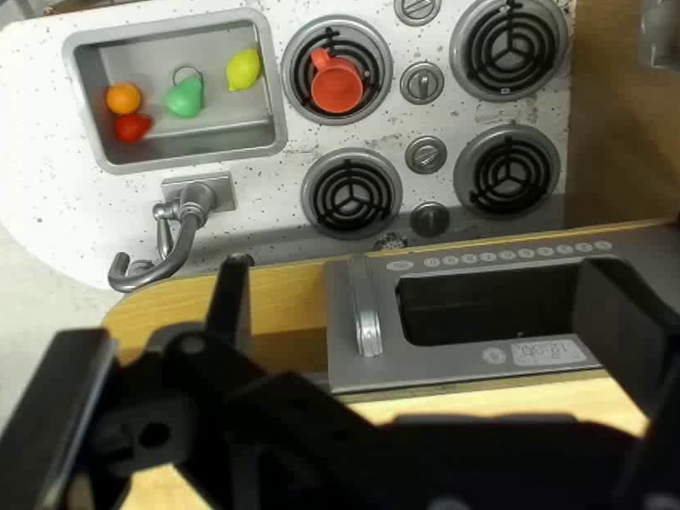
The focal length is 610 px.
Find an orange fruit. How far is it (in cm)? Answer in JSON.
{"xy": [123, 98], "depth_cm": 76.2}
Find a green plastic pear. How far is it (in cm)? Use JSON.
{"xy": [186, 97], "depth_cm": 75.9}
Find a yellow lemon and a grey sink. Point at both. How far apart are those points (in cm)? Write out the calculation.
Yellow lemon: pixel (244, 69), depth ≈ 75.0 cm
Grey sink: pixel (173, 162), depth ≈ 77.3 cm
Offset across the image ≈ 14.6 cm
Depth offset = 77.3 − 75.0 = 2.3 cm
Straight-line distance = √(offset across the image² + depth offset²) = √(14.6² + 2.3²) = 14.8 cm
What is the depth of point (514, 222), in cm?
80.6
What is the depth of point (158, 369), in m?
0.111
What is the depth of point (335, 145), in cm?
75.9
